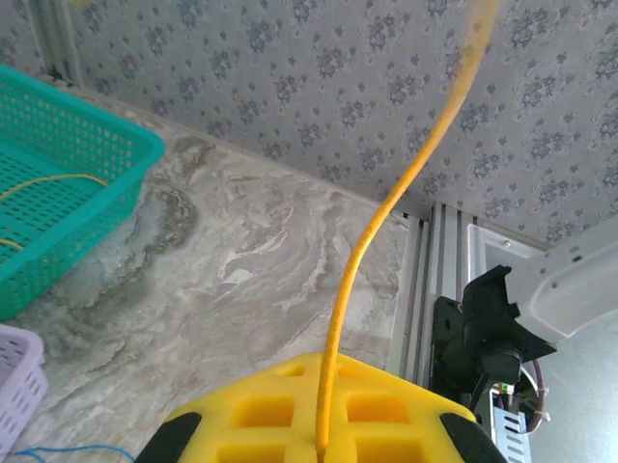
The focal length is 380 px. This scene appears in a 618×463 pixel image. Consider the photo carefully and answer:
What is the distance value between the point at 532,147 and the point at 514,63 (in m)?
0.133

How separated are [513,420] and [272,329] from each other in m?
0.294

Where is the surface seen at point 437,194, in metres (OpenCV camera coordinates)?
(0.219, -0.067, 0.667)

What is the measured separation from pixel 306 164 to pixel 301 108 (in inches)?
4.26

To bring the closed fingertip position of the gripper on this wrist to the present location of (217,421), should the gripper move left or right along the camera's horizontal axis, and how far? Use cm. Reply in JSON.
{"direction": "left", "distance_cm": 1.7}

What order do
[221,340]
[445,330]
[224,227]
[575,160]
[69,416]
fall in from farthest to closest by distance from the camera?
[575,160] → [224,227] → [445,330] → [221,340] → [69,416]

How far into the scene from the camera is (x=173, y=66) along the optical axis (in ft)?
2.120

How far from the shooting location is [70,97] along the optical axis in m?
0.453

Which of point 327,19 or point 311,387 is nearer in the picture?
point 311,387

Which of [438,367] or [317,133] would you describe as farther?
[317,133]

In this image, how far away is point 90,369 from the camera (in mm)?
354

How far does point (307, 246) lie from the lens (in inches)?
20.81

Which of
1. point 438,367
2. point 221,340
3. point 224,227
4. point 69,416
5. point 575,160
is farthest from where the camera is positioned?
point 575,160

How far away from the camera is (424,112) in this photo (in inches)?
22.82

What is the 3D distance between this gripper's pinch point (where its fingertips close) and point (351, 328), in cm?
37.5

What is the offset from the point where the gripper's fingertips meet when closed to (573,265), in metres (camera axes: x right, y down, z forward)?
(0.204, -0.008, 0.204)

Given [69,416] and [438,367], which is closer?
[69,416]

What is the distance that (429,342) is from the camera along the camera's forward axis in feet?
1.555

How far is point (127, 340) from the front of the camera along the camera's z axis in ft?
1.252

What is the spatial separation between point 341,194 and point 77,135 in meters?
0.379

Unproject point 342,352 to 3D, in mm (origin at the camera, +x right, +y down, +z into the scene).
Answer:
(33, 138, 432)

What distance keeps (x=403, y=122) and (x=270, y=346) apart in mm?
400

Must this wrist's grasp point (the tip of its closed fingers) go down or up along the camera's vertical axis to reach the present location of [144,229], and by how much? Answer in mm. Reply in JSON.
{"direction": "up", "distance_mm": 39}

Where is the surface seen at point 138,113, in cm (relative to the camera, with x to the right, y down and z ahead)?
(-29.8, -20.3, 64.1)

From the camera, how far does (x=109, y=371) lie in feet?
1.175

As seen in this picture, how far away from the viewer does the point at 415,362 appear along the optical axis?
17.88 inches

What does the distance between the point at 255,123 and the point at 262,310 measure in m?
0.371
